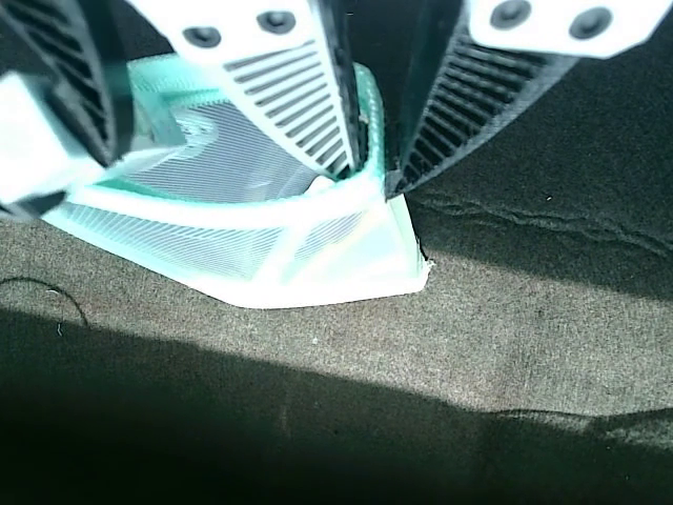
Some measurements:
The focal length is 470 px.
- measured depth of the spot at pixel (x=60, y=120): 12.7 cm.
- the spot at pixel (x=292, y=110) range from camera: 10.6 cm.
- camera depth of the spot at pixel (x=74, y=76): 11.0 cm.
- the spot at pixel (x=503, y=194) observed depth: 24.6 cm.
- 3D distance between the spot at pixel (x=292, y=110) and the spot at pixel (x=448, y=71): 3.4 cm.
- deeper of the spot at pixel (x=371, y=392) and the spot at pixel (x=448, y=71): The spot at pixel (x=371, y=392).
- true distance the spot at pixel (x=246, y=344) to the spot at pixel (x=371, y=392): 6.9 cm.
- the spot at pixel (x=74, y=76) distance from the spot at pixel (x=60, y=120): 2.2 cm.
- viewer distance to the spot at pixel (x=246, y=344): 24.6 cm.
